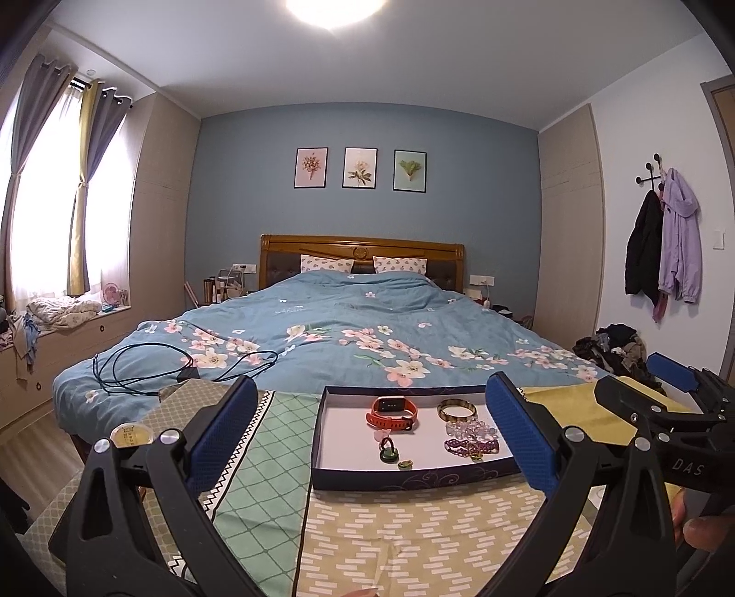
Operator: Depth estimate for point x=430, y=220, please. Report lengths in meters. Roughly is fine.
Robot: 2.43 m
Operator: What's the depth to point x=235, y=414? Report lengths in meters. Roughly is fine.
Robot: 0.09 m
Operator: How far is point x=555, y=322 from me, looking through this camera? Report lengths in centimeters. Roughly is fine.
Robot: 217 cm
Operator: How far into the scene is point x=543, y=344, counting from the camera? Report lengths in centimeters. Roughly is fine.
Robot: 101 cm
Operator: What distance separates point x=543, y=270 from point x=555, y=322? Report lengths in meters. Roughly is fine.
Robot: 0.55 m
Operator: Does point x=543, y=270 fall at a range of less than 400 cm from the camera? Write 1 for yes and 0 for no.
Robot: 1
